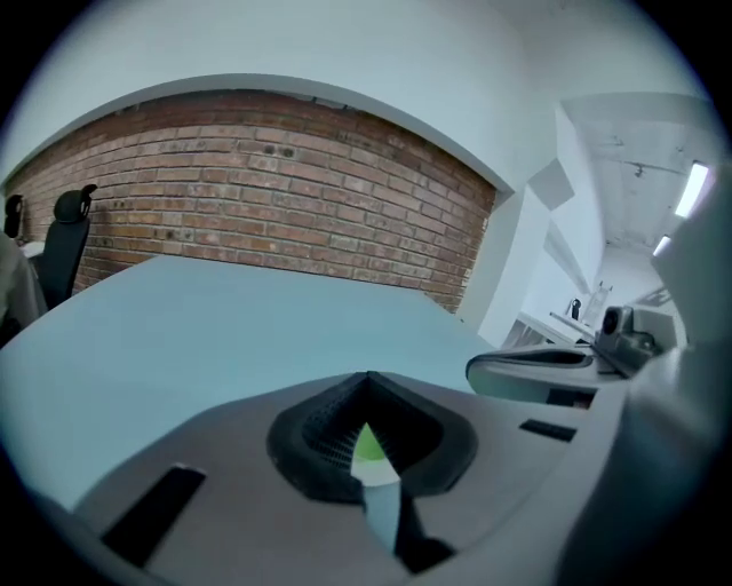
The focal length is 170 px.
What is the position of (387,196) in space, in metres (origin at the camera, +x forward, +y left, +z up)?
(0.645, -0.087, 0.383)

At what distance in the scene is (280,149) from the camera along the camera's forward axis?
47.3 centimetres

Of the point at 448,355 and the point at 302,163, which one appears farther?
the point at 302,163

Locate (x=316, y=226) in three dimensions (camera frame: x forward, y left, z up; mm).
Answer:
(615, 187, 244)

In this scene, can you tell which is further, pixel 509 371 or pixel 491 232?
pixel 491 232

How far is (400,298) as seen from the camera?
0.664 metres

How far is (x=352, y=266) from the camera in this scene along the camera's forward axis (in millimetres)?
714

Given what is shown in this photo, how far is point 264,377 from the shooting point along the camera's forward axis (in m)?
0.203

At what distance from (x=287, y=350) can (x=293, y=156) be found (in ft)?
2.090

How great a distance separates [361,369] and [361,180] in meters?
0.643

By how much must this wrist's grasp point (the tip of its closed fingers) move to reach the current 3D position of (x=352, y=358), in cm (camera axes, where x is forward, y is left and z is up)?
(17.8, 3.1, -6.6)

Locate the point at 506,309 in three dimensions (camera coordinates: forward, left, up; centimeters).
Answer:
(84.2, -82.0, -11.2)

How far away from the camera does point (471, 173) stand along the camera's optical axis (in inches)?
27.43

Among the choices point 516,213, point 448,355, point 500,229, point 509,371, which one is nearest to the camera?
point 509,371

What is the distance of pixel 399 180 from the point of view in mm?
632

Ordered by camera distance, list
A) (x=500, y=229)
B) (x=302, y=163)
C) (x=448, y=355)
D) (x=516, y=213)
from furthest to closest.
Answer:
(x=500, y=229), (x=516, y=213), (x=302, y=163), (x=448, y=355)

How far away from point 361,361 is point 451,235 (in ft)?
2.558

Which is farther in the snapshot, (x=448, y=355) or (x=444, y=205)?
(x=444, y=205)

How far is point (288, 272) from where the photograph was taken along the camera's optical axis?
62.4 cm

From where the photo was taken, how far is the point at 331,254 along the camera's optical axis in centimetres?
67.0

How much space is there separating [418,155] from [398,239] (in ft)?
1.259

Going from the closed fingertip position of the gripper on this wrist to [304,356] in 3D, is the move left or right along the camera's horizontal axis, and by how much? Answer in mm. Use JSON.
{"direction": "left", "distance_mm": 108}

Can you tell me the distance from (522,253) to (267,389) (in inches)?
45.54

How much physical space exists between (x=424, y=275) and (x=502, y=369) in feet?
2.584

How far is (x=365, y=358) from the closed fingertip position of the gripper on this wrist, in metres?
0.198

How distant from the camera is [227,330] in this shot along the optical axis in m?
0.259

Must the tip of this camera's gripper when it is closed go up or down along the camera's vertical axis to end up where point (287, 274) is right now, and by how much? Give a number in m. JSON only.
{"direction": "up", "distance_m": 0.115}
